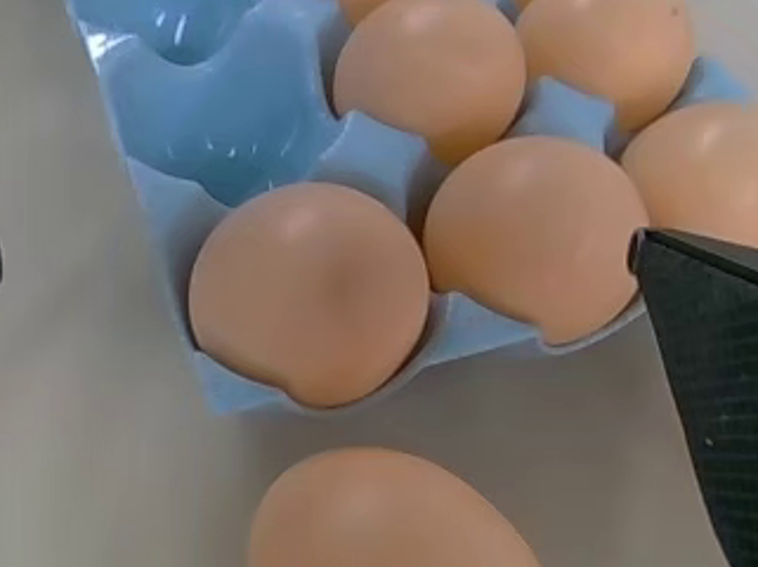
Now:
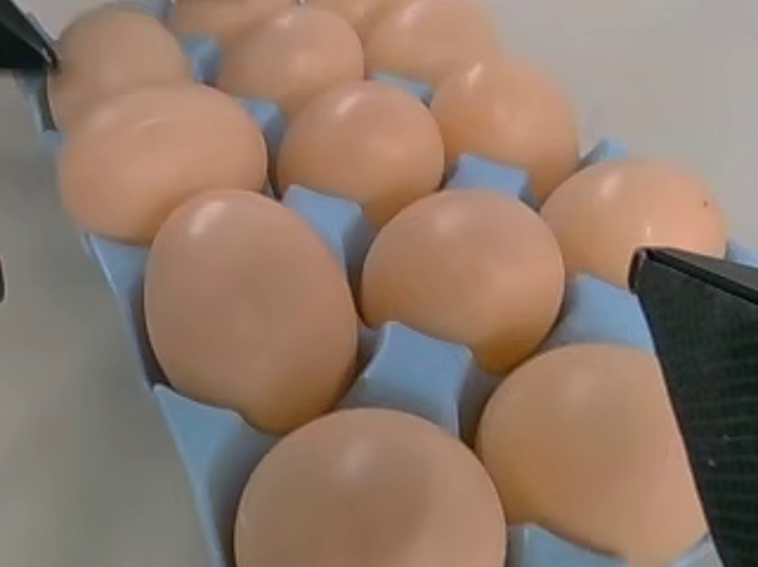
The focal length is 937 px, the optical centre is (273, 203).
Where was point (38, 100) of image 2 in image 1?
out of view
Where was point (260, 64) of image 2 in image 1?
out of view
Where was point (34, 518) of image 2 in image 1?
[26, 275]
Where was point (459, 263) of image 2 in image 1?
[424, 60]
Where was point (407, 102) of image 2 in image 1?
out of view
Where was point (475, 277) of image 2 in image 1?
[438, 74]
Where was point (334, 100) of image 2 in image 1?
out of view
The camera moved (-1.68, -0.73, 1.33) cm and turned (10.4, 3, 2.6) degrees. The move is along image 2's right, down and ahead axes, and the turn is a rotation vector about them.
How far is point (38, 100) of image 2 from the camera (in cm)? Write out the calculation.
Same point in image 1: out of view, so can't triangulate
Depth by eye ≈ 27.1 cm
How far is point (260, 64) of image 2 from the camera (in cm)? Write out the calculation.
Same point in image 1: out of view, so can't triangulate
Depth by eye ≈ 25.9 cm
